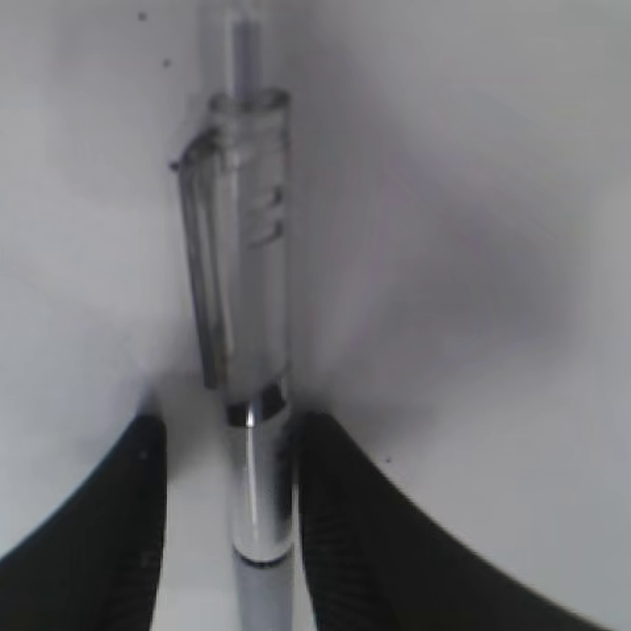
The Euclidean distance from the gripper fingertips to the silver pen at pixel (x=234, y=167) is 6.0 centimeters.
